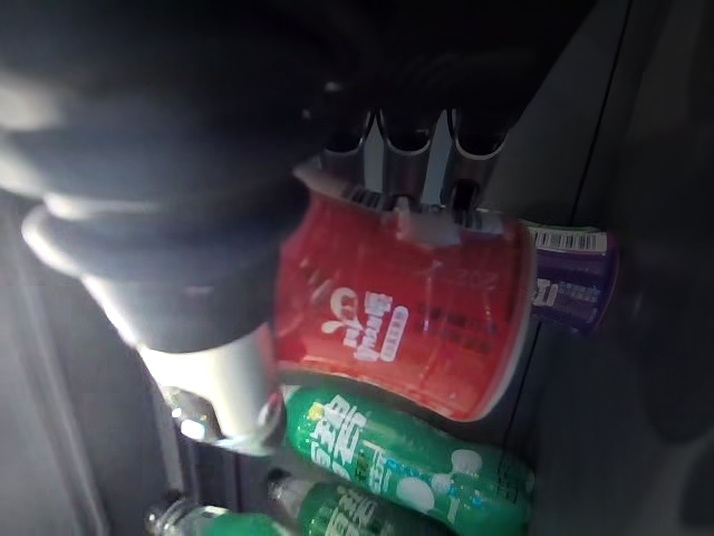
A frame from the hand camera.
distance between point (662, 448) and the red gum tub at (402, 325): 8.4 cm
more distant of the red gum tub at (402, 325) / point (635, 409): point (635, 409)
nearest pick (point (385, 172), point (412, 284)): point (412, 284)
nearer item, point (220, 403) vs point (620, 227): point (220, 403)
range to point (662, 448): 9.5 cm
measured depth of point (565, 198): 23.2 cm
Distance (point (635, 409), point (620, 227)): 9.3 cm
